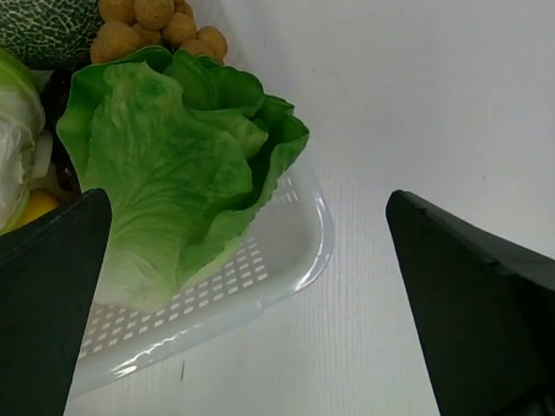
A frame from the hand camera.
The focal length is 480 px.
Tool tip moves 140 mm along its heading. Still short of the tray at pixel 295,255 afterwards?
A) Yes B) No
B
Is 40 mm more than the distance from the fingertips to the lettuce at pixel 171,163?
A) Yes B) No
B
In the left-right direction, how far is the tray at pixel 295,255 from the fingers?
A) 25 mm to the left B) 25 mm to the right
B
